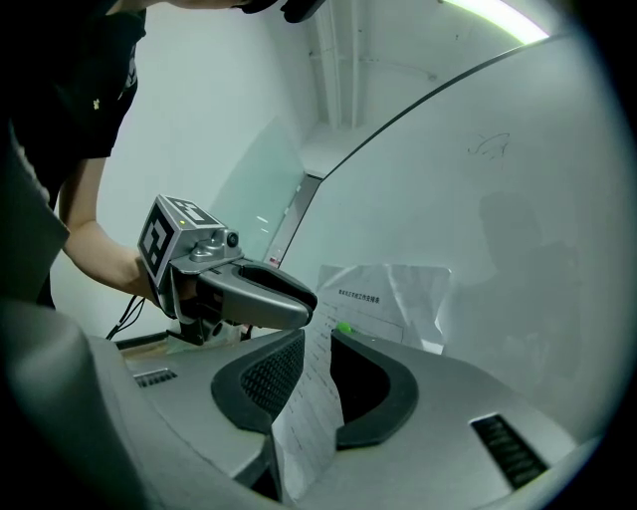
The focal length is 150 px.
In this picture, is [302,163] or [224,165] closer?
[224,165]

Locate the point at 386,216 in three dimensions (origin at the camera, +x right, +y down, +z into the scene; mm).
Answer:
(93, -51, 195)

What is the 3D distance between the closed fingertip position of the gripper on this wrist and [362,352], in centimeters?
4.8

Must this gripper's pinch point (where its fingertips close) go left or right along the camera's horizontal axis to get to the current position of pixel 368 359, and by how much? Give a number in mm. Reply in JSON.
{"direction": "right", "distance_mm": 31}

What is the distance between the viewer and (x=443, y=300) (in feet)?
0.301

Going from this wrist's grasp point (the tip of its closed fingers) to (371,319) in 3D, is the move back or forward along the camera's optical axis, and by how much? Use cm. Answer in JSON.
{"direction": "forward", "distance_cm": 3.4}

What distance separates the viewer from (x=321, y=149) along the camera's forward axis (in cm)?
190.3

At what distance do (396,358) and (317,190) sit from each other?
0.792 metres

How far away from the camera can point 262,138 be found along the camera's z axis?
117.3 centimetres

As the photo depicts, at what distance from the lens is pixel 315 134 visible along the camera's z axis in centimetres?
198.7

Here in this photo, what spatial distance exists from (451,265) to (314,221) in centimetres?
46.4

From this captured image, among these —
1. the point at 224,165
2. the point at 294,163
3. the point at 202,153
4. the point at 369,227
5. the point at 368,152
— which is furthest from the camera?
the point at 294,163

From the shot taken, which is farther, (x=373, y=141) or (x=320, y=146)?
(x=320, y=146)

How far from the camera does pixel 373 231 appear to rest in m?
0.207

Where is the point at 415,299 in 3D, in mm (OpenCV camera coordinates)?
(81, 39, 112)

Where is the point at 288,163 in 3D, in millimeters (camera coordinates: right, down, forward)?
(-357, -1031, 1561)

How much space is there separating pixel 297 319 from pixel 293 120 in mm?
2274

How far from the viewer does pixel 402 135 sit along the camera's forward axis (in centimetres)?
23.7

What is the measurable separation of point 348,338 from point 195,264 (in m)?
0.136

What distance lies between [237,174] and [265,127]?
59.9 cm

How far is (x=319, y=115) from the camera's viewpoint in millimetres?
1970

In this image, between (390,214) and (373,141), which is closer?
(390,214)

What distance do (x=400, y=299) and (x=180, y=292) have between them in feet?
0.653

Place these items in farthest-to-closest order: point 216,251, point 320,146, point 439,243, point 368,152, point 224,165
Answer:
point 320,146 → point 224,165 → point 368,152 → point 216,251 → point 439,243

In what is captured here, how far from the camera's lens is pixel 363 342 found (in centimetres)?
7.9

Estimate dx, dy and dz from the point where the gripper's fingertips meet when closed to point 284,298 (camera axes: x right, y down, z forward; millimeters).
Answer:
(-21, -17, 9)

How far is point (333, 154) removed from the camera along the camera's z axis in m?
1.864
